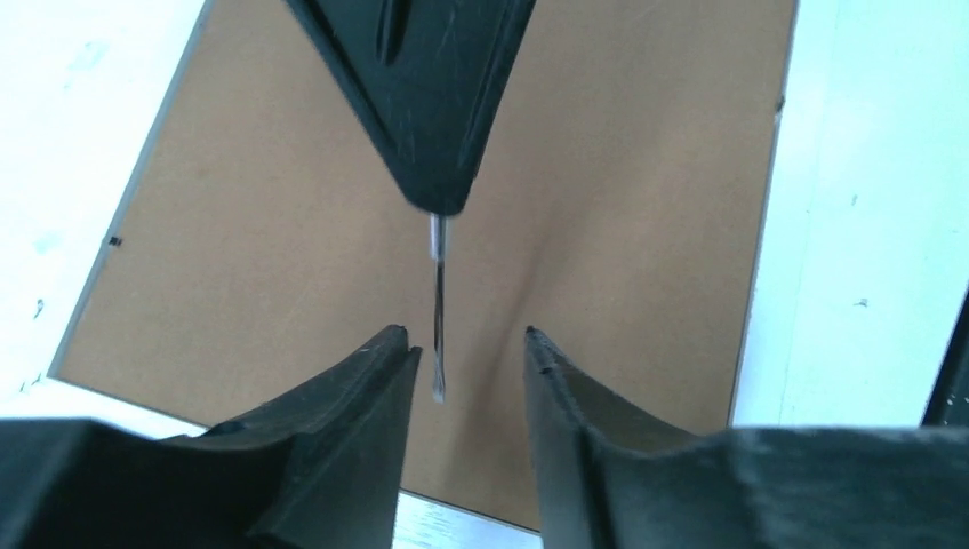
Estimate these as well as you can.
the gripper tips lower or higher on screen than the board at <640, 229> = lower
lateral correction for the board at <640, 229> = right
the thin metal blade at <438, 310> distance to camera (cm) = 22
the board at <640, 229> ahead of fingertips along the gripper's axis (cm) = 8
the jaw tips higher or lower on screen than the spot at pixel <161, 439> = higher
